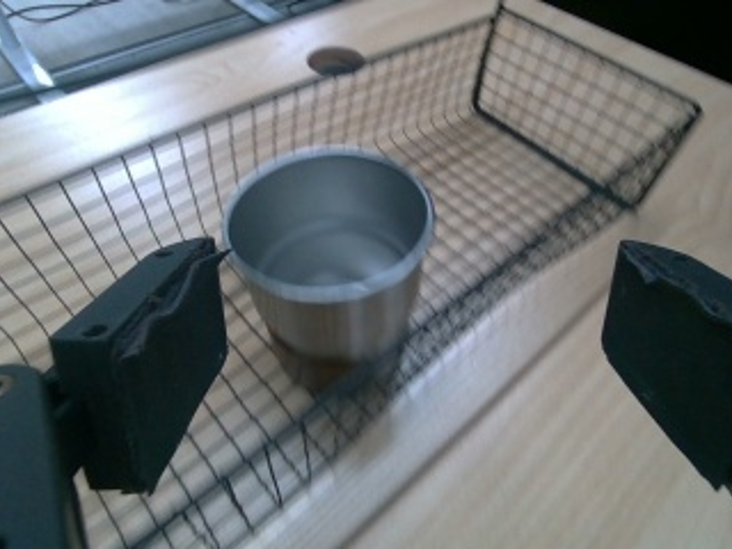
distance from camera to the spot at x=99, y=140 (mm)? 342 mm.
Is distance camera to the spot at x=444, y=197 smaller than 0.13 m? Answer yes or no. No.
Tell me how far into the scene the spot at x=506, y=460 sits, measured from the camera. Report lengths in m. 0.216 m.
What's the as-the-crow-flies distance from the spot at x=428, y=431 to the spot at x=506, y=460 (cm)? 3.6 cm.
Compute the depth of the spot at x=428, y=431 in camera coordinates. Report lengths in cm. 22.4 cm.
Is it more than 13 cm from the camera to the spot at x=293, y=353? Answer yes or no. Yes.
